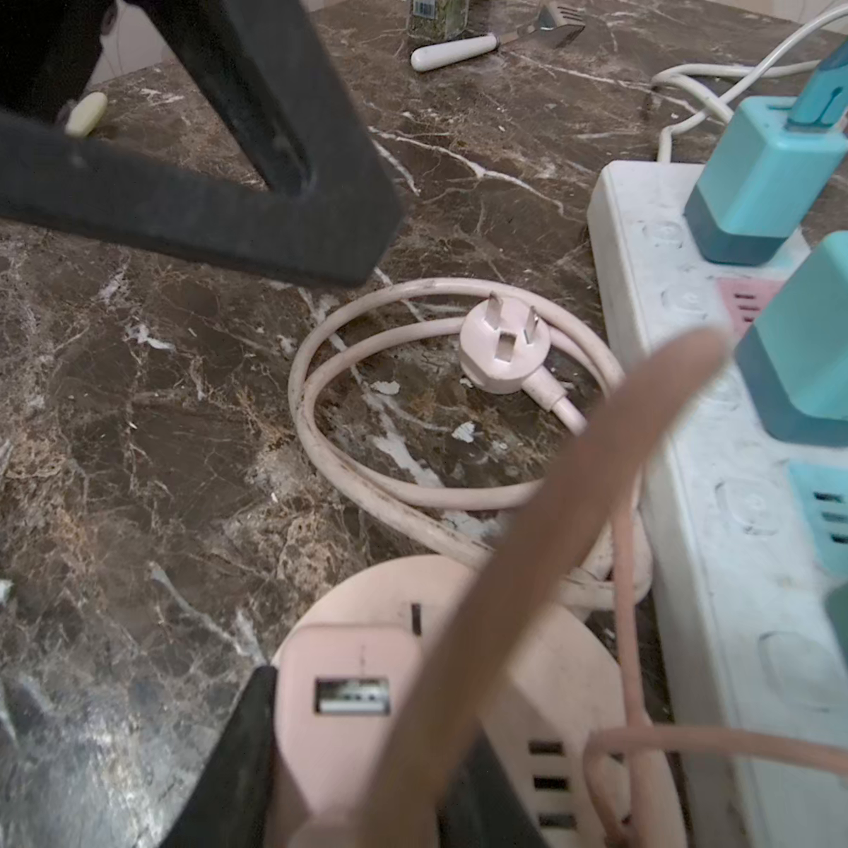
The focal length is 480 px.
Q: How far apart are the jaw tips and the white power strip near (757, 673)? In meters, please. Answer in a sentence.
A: The white power strip near (757, 673) sits 0.103 m from the gripper's fingertips.
